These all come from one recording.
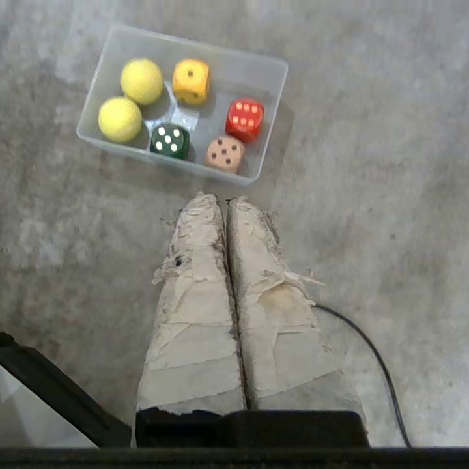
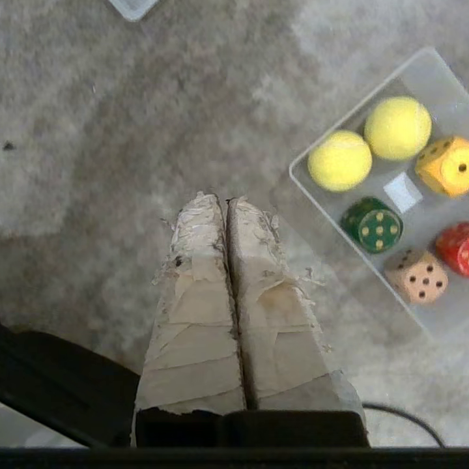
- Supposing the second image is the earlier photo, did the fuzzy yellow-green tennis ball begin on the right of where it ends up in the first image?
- Yes.
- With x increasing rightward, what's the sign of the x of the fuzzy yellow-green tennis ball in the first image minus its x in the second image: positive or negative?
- Negative.
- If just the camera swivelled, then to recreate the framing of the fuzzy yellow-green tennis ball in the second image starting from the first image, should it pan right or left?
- Left.
